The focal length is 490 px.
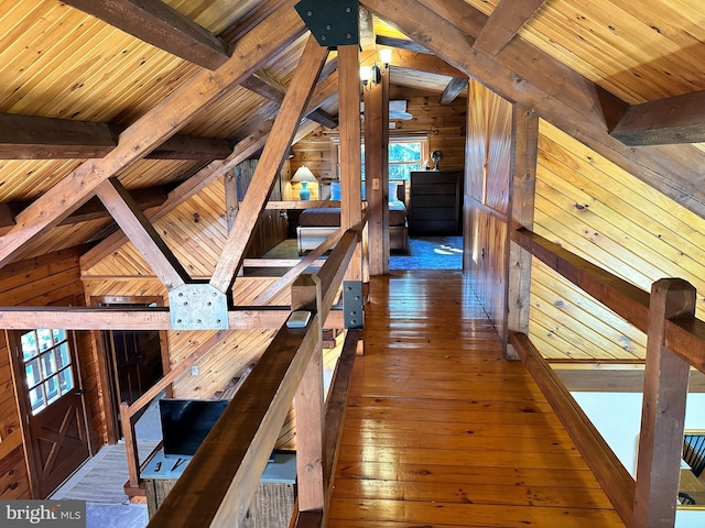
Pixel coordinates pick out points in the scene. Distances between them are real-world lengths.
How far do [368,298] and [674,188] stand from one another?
9.02ft

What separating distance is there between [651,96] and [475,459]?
1852mm

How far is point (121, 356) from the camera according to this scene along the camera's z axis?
25.8ft

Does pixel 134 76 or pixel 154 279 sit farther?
pixel 154 279

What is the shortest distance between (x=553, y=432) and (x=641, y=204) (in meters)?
1.65

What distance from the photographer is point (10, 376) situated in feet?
17.5

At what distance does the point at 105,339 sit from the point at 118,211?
4126 millimetres

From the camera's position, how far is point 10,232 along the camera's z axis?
3.96 m

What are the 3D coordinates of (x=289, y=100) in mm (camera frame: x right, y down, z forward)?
(-431, -1114, 3312)

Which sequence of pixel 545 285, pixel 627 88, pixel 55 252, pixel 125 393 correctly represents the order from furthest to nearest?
pixel 125 393 > pixel 55 252 > pixel 545 285 > pixel 627 88

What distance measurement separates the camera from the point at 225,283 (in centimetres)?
384

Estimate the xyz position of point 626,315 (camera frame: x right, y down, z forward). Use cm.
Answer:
(86, 16, 152)

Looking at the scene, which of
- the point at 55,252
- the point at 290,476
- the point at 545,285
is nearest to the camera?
the point at 545,285

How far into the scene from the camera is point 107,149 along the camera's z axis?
357 centimetres

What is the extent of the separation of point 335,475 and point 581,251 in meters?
2.17

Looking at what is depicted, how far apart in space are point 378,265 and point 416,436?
3.36 metres

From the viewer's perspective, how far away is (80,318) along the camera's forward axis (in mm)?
3982

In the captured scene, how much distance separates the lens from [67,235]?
19.7 feet

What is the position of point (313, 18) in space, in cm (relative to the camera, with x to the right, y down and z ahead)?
(-25, -160, 315)

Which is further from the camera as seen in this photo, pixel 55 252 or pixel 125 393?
pixel 125 393

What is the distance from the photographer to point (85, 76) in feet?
9.91

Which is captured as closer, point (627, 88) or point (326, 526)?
point (326, 526)

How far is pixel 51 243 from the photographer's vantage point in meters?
5.86
